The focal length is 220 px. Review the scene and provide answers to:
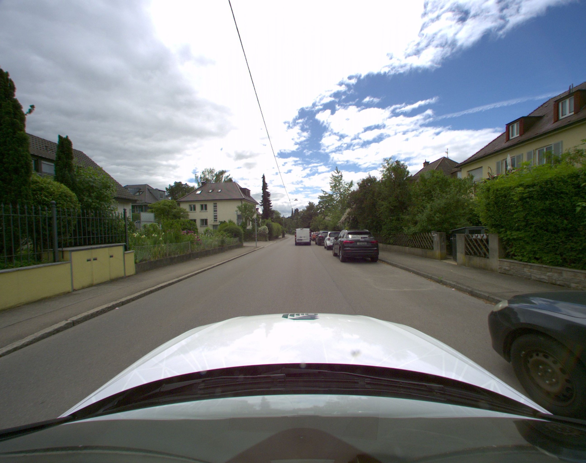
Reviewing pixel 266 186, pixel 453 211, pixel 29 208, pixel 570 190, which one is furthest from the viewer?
pixel 266 186

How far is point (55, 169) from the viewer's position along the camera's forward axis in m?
6.41

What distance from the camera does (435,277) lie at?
6.50 m

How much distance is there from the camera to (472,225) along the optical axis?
10550 mm

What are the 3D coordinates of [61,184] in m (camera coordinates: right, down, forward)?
(-6.39, -1.23, 5.95)

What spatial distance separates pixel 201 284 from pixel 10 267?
148 inches

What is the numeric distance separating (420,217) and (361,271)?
4.97 m

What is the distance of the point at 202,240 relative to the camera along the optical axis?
49.2ft

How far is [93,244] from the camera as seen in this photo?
21.5 ft

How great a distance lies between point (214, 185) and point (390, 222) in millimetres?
37377

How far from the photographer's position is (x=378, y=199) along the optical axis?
16.0 meters

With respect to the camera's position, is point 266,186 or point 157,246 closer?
point 157,246

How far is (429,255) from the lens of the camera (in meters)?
10.1

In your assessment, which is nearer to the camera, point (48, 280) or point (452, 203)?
point (48, 280)

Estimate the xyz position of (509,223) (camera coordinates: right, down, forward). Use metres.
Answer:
(5.95, -0.20, 6.15)

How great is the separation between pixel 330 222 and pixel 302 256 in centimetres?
2081

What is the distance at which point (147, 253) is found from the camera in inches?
341

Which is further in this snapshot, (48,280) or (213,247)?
(213,247)

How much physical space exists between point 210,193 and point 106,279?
36786 mm

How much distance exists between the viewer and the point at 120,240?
25.6 feet

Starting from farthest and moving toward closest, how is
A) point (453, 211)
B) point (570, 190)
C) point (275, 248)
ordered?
point (275, 248), point (453, 211), point (570, 190)

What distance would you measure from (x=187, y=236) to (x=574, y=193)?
47.2 ft

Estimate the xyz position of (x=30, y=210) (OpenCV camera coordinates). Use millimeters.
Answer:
(-6177, -453, 5077)
